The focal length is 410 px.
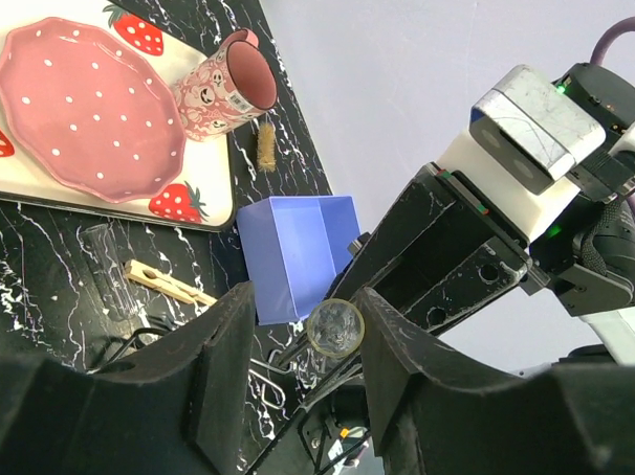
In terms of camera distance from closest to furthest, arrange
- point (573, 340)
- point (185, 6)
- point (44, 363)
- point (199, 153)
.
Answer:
point (44, 363), point (199, 153), point (185, 6), point (573, 340)

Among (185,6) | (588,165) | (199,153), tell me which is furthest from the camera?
(185,6)

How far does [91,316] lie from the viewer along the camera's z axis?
0.39 m

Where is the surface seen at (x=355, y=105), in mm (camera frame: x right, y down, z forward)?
(75, -261, 806)

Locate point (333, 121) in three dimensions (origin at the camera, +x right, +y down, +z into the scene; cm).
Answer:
(3.3, -23.7, 83.8)

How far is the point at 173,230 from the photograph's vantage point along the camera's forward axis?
49.1cm

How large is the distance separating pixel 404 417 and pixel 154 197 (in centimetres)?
45.3

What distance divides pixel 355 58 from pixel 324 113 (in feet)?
0.40

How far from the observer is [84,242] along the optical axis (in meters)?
0.40

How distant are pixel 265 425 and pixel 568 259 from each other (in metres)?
0.43

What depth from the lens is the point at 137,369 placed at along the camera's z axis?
0.07 m

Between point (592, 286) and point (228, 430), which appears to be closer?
point (228, 430)

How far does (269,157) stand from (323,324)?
1.738 ft

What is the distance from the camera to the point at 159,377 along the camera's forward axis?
6.4 cm

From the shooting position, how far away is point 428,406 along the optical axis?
66mm

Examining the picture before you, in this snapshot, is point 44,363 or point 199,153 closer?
point 44,363

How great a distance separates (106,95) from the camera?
442mm

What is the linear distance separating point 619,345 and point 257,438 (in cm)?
41.5

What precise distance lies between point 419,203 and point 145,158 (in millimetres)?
374

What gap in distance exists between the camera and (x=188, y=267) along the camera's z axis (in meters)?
0.50

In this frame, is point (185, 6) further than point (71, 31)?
Yes

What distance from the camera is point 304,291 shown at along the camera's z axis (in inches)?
26.11

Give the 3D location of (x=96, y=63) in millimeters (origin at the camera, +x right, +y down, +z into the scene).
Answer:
(-241, -191, 441)
